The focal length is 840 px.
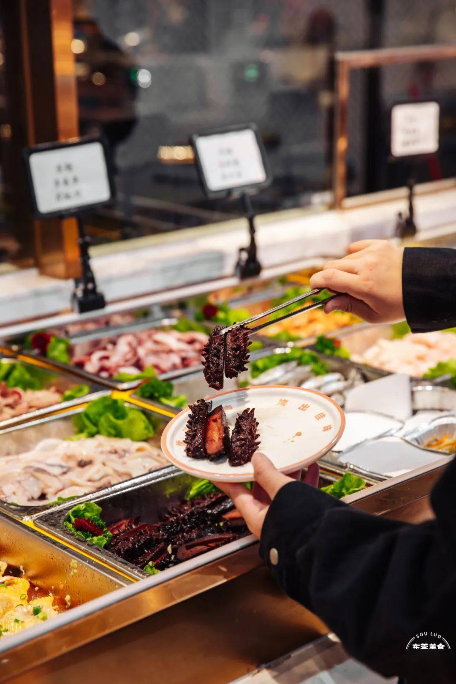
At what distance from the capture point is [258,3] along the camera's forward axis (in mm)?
5246

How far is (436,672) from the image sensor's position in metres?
1.60

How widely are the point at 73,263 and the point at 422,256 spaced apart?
2.38 metres

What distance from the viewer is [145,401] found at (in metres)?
2.99

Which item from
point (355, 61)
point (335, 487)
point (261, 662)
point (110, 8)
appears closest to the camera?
point (261, 662)

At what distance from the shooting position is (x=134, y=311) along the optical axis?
3.86m

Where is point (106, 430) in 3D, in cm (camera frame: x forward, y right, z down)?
(289, -42, 30)

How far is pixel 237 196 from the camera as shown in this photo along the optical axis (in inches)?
154

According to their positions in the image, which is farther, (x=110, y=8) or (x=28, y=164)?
(x=110, y=8)

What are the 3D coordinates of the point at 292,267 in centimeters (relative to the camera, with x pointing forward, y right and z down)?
(436, 33, -38)

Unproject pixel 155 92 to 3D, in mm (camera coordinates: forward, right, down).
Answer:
(4812, -413, -1423)

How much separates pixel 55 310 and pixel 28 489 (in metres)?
1.50

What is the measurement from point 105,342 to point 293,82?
267 cm

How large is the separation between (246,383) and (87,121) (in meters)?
2.01

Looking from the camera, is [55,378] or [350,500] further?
[55,378]

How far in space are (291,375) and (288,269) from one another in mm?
1099

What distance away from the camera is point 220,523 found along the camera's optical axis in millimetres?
2229

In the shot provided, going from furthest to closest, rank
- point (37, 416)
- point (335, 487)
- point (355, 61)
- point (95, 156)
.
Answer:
point (355, 61) > point (95, 156) > point (37, 416) > point (335, 487)

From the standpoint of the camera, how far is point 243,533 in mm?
2123

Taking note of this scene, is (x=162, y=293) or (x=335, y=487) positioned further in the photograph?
(x=162, y=293)

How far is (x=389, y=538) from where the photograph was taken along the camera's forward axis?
142 cm

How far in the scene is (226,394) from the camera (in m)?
2.15

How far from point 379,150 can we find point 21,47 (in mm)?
2985
